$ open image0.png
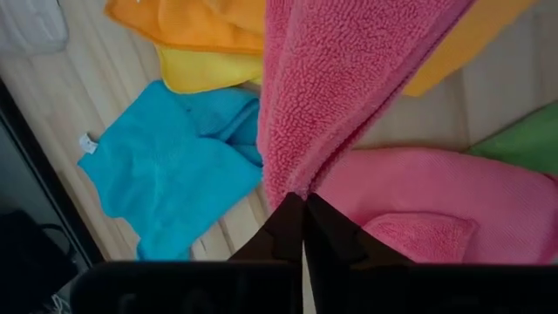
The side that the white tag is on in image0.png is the left.
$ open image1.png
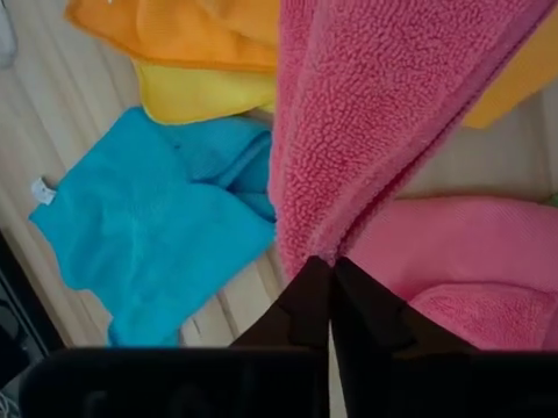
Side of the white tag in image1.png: left.
